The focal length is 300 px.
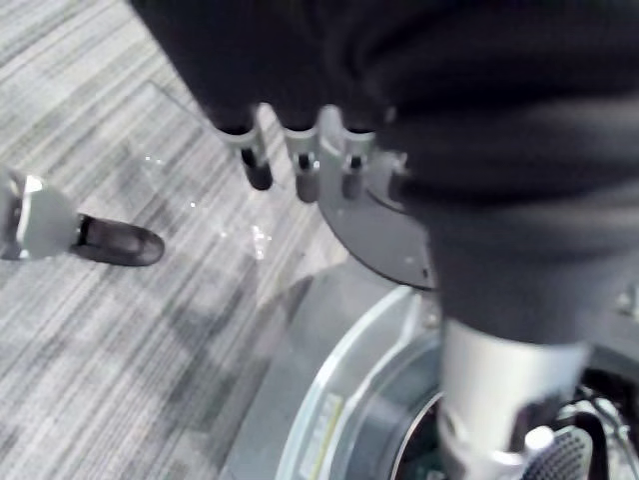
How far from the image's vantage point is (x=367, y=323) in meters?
0.40

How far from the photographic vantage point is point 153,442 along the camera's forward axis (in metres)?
0.47

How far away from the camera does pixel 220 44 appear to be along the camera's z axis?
0.07 metres

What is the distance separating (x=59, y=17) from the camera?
51.1 centimetres

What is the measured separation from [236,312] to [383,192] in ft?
1.27

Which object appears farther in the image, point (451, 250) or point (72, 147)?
point (72, 147)

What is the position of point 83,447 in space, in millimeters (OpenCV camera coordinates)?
(-348, 282, 425)

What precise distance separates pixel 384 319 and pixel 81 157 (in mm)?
542

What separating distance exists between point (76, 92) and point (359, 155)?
610mm

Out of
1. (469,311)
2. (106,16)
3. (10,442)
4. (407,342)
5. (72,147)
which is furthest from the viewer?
(106,16)

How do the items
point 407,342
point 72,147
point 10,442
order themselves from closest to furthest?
point 407,342 → point 10,442 → point 72,147

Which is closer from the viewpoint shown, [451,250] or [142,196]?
[451,250]

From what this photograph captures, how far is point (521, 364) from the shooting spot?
12.2cm

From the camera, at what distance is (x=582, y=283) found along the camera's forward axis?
76 mm

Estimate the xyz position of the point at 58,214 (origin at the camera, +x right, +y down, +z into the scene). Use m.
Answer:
(-0.308, -0.039, 0.344)

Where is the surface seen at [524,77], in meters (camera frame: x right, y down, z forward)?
(0.030, -0.026, 0.045)

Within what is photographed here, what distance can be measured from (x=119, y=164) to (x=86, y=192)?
70mm

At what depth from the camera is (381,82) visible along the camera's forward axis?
0.201 feet

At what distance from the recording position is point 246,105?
97 millimetres

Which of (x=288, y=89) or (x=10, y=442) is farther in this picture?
(x=10, y=442)

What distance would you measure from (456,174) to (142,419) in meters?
0.58

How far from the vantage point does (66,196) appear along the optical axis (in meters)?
0.47
